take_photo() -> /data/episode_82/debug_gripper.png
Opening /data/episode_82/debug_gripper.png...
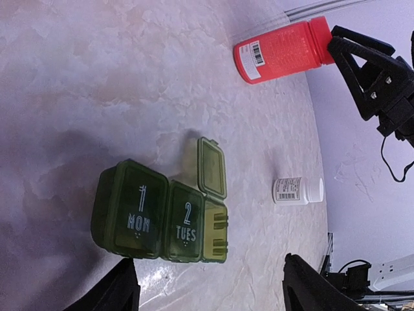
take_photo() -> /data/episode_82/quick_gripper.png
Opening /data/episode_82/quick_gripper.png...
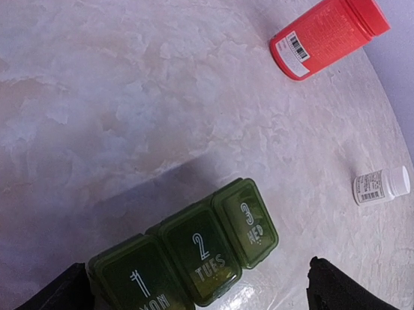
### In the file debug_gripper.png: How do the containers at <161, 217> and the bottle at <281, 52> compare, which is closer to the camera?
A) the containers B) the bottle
A

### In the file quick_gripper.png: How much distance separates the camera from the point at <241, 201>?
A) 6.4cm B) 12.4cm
B

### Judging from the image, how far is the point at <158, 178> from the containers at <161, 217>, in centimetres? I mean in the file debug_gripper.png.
1.8cm

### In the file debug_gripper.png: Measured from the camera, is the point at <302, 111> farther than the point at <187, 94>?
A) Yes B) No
A

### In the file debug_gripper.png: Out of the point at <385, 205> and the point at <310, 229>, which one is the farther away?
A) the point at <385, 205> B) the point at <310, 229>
A

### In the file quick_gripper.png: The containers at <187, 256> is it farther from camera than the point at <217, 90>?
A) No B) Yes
A

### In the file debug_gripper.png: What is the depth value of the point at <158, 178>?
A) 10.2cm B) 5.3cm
A

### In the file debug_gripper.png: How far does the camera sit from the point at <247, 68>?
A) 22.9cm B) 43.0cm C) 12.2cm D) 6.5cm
A

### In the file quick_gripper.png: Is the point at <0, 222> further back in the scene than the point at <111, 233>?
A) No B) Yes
A

